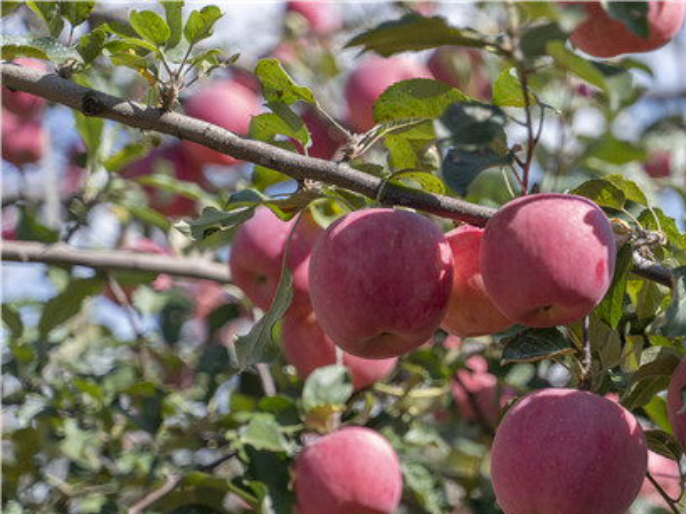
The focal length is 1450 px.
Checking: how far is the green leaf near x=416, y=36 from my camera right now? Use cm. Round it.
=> Around 74 centimetres.
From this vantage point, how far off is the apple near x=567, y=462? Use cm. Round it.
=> That's 81 centimetres.
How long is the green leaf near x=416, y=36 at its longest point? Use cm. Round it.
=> Looks like 7 centimetres.
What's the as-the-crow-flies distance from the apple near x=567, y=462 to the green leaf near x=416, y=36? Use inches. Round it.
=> ~10 inches
